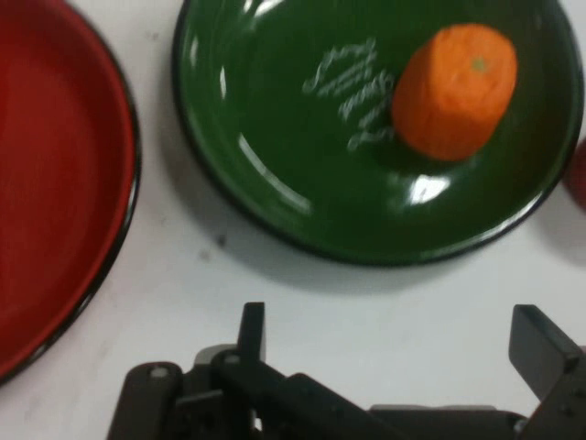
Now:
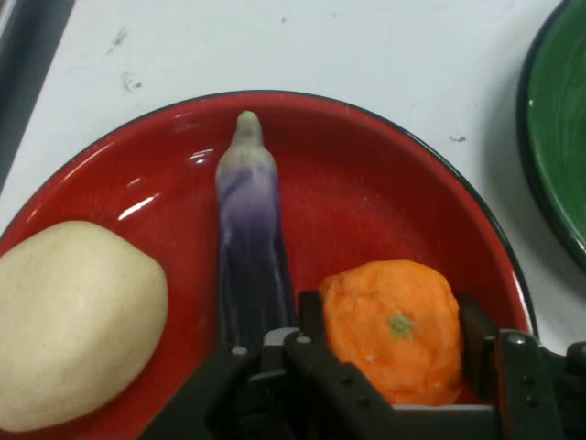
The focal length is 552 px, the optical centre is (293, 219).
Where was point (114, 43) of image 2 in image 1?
out of view
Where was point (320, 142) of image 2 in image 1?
[18, 19]
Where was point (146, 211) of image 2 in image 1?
out of view
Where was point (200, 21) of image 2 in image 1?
out of view
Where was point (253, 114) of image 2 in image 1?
out of view
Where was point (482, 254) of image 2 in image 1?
[117, 128]
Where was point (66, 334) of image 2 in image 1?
out of view
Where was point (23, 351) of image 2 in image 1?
out of view
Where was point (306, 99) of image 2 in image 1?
out of view
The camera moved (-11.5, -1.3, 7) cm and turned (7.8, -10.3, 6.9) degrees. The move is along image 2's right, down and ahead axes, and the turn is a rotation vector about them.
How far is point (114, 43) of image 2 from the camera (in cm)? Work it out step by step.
In image 1: out of view, so can't triangulate
Depth ~ 34.9 cm
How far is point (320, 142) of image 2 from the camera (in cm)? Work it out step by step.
In image 1: (18, 19)
Lens distortion: small
Corrected for the turn = (18, 19) rotated by (-7.8, 10.3, -6.9) degrees = (125, 136)
Disparity in x = 125 - 320 = -195 px
Pixels from centre = 125 - 293 = -168 px
Depth = (focal length * move right - pixels from centre * move ahead) / disparity = (552 * (-11.5) - (-168) * 7) / (-195) = (-6348 - (-1176)) / (-195) = -5172 / (-195) = 26.5 cm
